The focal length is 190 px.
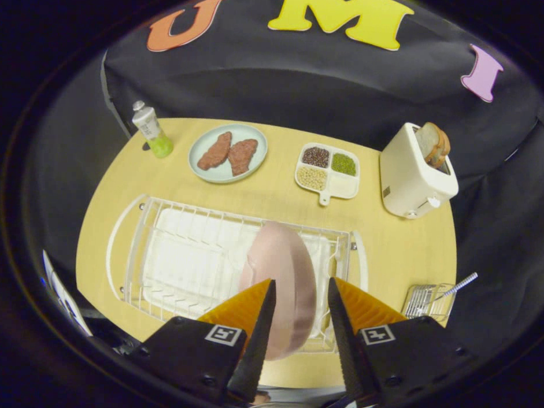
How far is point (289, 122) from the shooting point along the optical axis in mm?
600

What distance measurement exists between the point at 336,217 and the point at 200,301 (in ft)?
1.202

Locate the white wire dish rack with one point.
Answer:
[176,259]

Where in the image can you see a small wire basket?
(428, 301)

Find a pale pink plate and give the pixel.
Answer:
[280,279]

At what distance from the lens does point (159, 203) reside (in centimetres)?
40.3

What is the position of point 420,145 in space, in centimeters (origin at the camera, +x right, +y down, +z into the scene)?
(34.5, -16.9, 31.7)

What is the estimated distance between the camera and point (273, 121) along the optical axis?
23.87 inches

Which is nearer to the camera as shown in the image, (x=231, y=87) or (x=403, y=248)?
(x=403, y=248)

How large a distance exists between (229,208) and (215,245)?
10.0cm

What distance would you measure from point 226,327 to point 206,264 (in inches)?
11.95

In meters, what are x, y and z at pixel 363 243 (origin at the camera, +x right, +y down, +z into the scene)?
(0.207, 0.104, 0.382)

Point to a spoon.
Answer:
[451,290]

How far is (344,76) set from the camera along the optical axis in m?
0.378

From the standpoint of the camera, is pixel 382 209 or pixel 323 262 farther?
pixel 382 209

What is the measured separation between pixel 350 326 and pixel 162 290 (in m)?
0.384

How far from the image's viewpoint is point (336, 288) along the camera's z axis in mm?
119

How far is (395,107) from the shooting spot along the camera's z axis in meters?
0.414

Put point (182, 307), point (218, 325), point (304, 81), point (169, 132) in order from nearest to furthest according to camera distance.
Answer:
point (218, 325) → point (182, 307) → point (304, 81) → point (169, 132)

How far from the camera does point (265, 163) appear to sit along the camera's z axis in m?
0.473

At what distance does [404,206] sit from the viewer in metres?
0.359
